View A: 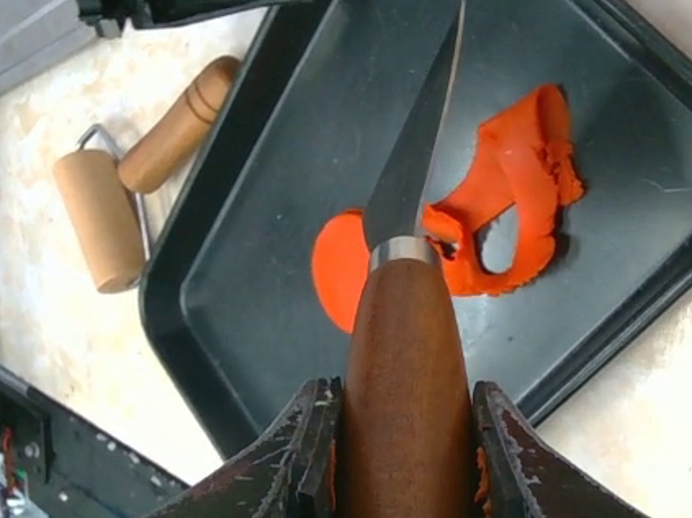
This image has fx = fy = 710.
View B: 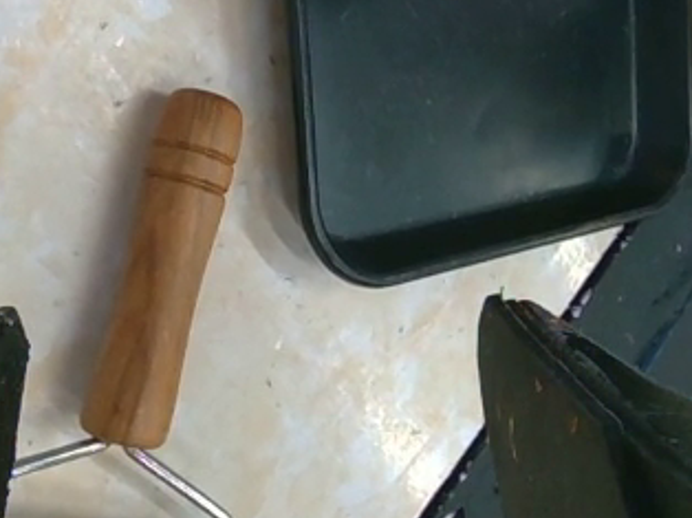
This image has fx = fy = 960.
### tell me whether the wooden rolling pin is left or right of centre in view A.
left

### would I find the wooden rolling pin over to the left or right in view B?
left

